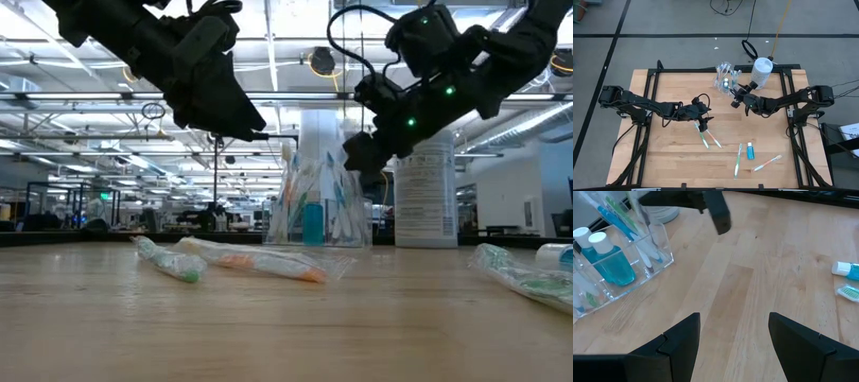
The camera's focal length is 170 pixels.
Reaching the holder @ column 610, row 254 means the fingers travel 162 mm to the left, 19 mm up and 143 mm forward.
